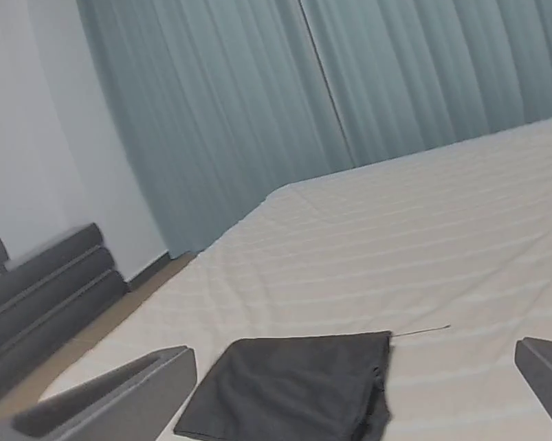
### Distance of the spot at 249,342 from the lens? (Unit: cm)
Looking through the camera, the spot at 249,342 is about 64.3 centimeters away.

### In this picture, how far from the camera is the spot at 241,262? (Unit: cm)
From where the picture was taken, the spot at 241,262 is about 108.6 centimeters away.

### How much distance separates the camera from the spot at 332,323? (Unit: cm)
The z-distance from the camera to the spot at 332,323 is 63.4 centimeters.

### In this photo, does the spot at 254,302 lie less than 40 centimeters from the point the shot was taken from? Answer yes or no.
No.

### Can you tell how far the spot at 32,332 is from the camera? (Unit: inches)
The spot at 32,332 is at a depth of 75.4 inches.

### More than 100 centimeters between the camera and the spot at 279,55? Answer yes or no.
Yes.

